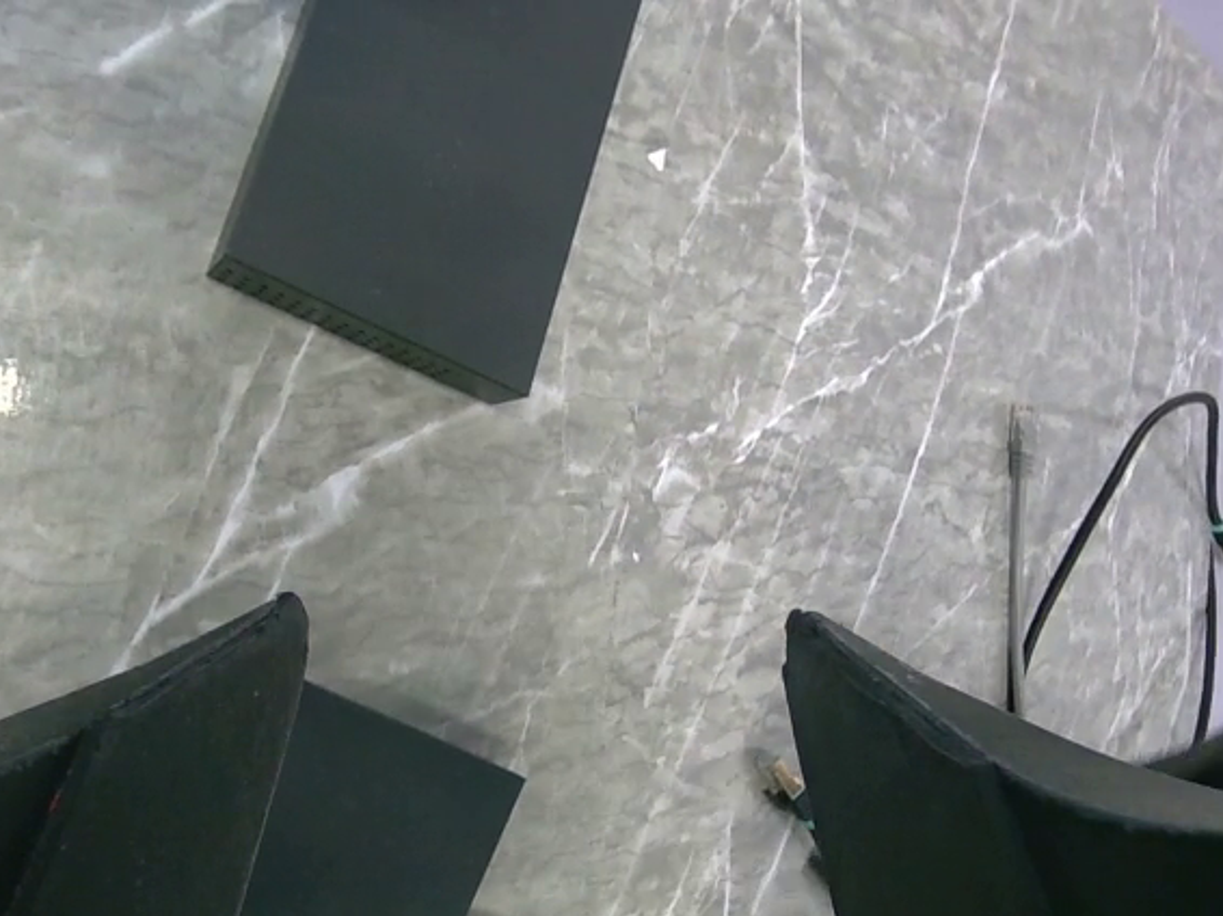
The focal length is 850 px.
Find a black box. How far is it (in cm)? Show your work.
Position in the image: (409, 204)
Edges: (265, 115), (579, 205)
Apparent size = √((579 − 265)² + (205 − 115)²) = 327 px
True size ≈ 10.1 cm
Distance = focal length × true size / apparent size = 850 × 10.1 / 327 = 26.3 cm
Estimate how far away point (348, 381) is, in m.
0.267
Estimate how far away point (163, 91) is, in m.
0.234
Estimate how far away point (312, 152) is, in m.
0.233
